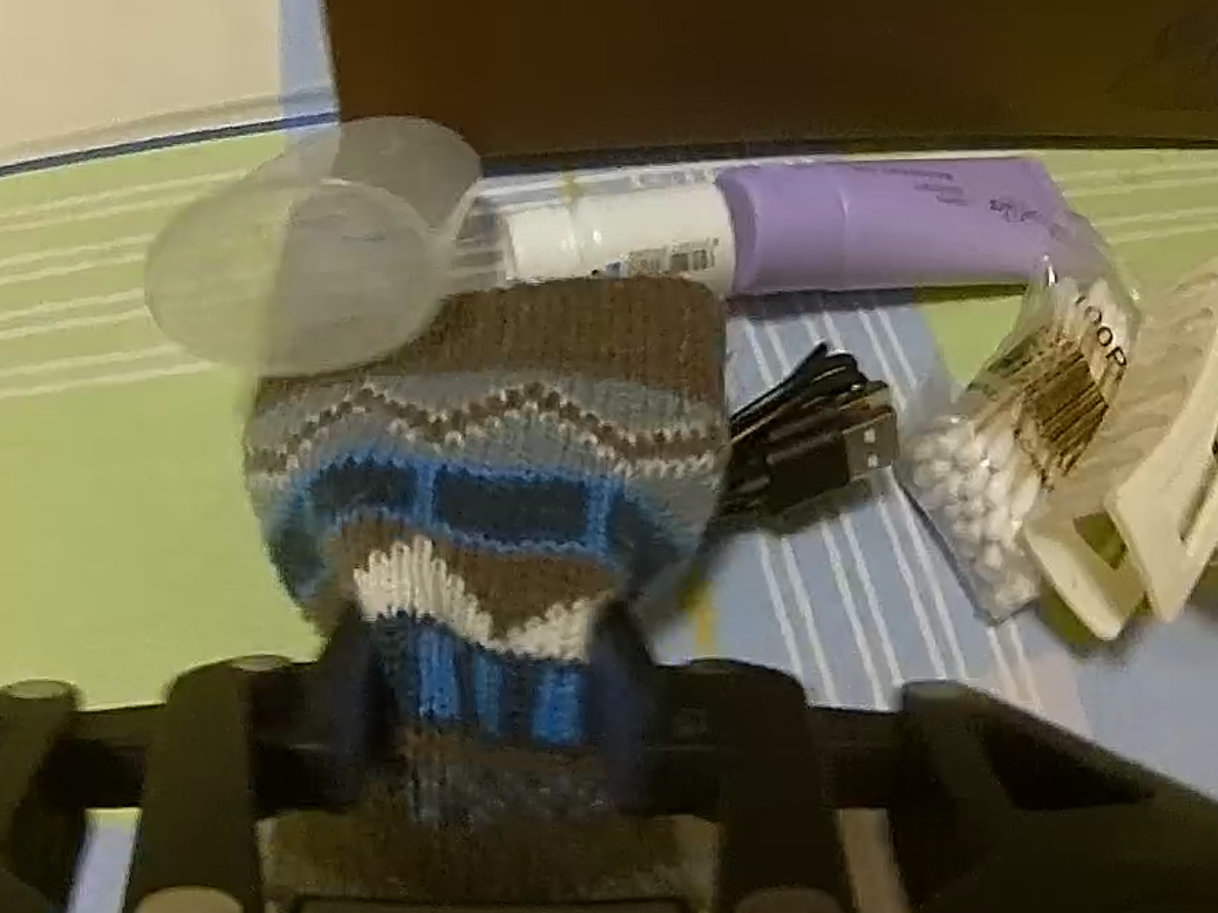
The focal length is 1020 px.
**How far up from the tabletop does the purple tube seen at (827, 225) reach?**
2.7 cm

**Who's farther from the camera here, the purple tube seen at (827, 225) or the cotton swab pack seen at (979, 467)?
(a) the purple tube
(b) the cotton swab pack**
a

